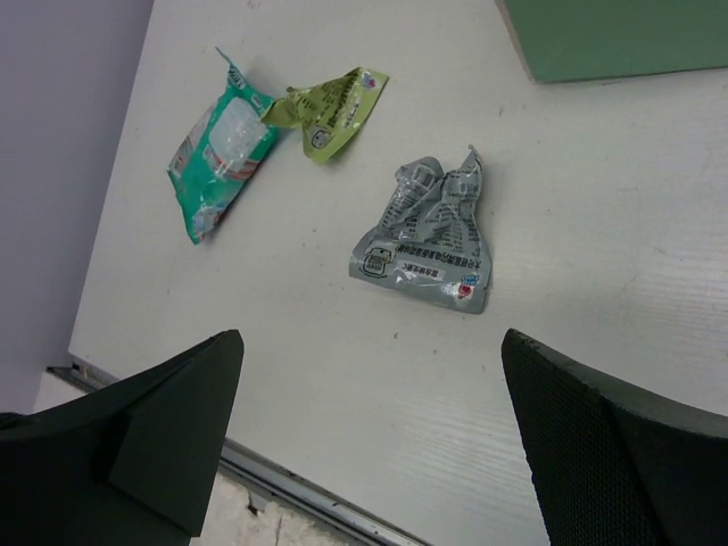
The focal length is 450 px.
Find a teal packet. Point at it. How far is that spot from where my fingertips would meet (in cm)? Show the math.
Where the fingertips would meet: pixel (368, 334), depth ~ 14.9 cm
Teal packet: pixel (229, 142), depth ~ 42.8 cm
Forward = object depth - fingertip depth = 42.8 - 14.9 = 27.9 cm
Right of the fingertips ~ -13.7 cm
Down from the fingertips ~ -15.0 cm
Straight-line distance = sqrt(forward**2 + right**2 + down**2) = sqrt(27.9**2 + (-13.7)**2 + (-15.0)**2) = 34.5 cm
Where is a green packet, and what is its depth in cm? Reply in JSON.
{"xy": [330, 110], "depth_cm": 37.0}
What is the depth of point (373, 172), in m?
0.343
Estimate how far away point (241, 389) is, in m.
0.391
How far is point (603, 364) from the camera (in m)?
0.221
